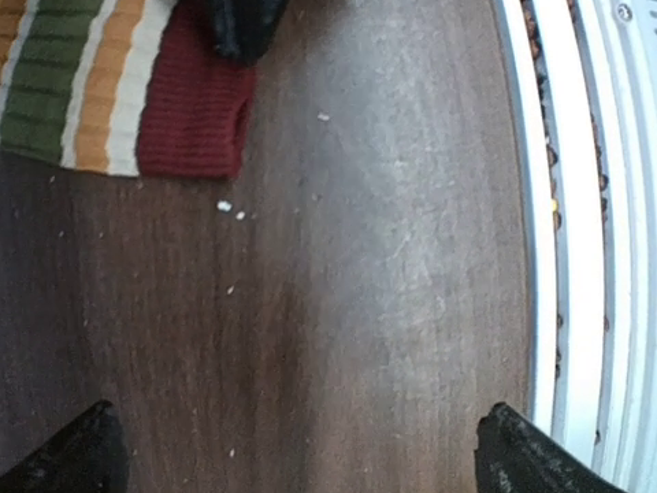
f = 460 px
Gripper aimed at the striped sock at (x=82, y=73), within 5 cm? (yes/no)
No.
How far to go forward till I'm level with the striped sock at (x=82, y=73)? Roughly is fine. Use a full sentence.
Along where the gripper points, the separation between its tips and the striped sock at (x=82, y=73) is 11 cm.
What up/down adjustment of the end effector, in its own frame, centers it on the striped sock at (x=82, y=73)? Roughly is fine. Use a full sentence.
In the gripper's frame, the vertical correction needed to align with the striped sock at (x=82, y=73) is 6 cm up.
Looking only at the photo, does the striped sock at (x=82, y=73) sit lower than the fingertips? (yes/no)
No.
